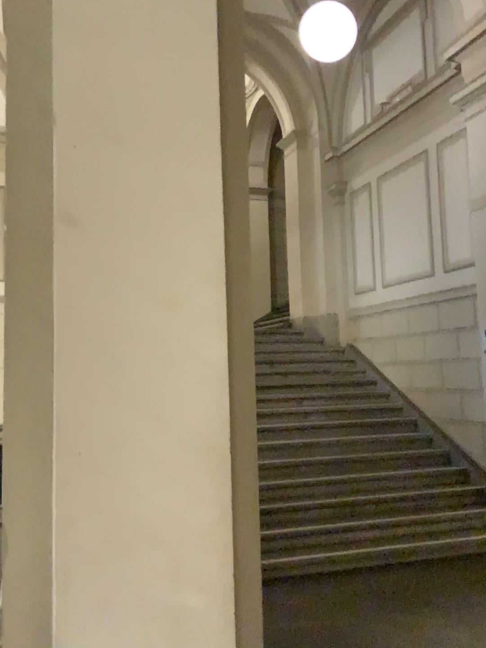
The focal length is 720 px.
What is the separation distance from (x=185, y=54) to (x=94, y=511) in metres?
1.51

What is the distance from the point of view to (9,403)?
236cm

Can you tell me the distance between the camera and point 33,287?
7.81 feet

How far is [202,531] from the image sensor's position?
2307 millimetres

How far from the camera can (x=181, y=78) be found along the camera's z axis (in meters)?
2.39

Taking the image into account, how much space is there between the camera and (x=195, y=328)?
92.4 inches

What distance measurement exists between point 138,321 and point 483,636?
10.2 feet

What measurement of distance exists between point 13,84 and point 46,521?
146 centimetres

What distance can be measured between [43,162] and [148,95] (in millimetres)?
418

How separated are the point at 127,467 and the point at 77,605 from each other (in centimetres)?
42

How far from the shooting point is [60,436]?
7.29 ft

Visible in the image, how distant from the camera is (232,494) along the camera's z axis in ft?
8.01

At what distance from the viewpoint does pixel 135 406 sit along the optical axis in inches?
90.1

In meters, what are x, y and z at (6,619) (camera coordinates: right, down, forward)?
(-0.73, 0.91, 2.30)

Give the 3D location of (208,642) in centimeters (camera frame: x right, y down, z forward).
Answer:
(-10, 99, 229)

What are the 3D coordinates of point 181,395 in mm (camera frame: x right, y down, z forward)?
(-195, 230, 2323)

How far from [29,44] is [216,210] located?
849 mm

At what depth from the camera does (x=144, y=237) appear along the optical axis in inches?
92.0
